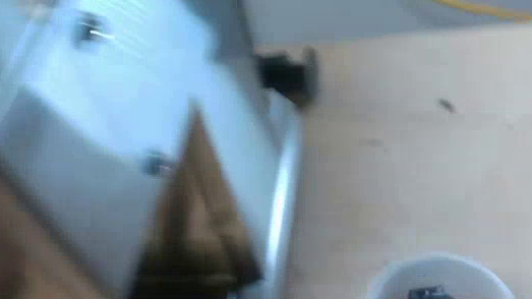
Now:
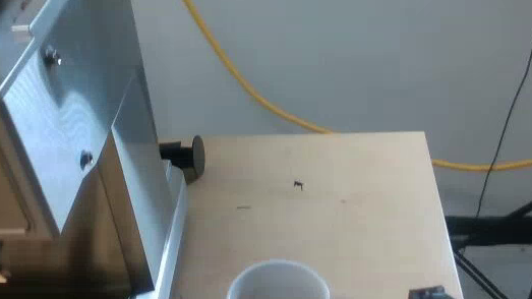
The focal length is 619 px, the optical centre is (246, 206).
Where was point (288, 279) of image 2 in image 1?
[452, 278]
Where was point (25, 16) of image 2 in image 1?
out of view
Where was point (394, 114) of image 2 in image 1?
out of view
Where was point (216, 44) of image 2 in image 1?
out of view
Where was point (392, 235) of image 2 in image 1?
out of view
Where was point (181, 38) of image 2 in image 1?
out of view
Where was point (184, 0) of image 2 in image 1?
out of view
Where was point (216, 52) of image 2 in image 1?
out of view
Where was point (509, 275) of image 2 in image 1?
out of view
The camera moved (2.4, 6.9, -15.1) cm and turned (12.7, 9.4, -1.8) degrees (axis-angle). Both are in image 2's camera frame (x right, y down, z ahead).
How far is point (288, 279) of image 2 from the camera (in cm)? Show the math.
In image 1: (452, 278)
Lens distortion: small
Without the rotation = (452, 278) rotated by (-12.7, -9.4, 1.8) degrees = (347, 423)
Disparity in y = 423 - 279 = 144 px
Pixels from centre = 423 - 206 = 217 px
Depth = (focal length × move down - pixels from centre × move ahead) / disparity = (619 × 6.9 - 217 × (-15.1)) / 144 = (4271.1 - (-3276.7)) / 144 = 7547.8 / 144 = 52.4 cm
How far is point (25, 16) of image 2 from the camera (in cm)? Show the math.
In image 1: out of view, so can't triangulate
Estimated depth ≈ 34.0 cm
